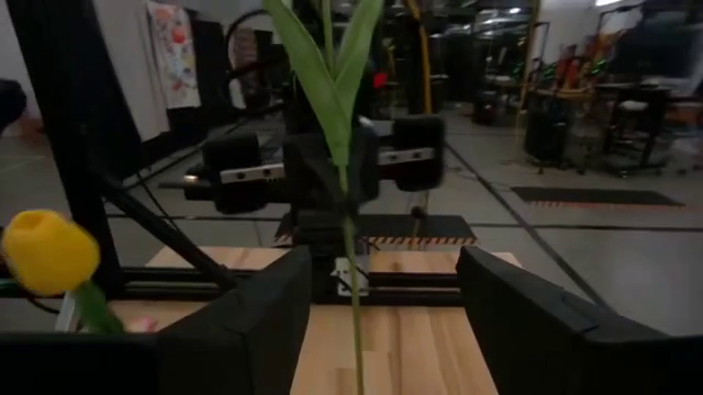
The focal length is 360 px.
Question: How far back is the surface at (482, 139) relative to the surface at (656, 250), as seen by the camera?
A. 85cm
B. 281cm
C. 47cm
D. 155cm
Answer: B

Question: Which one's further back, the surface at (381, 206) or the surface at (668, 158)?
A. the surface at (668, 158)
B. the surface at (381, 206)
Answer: A

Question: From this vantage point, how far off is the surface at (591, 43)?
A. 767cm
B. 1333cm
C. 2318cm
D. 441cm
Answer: D

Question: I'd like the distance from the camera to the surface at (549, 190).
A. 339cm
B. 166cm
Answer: A

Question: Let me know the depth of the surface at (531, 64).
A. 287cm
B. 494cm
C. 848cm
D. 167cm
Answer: B

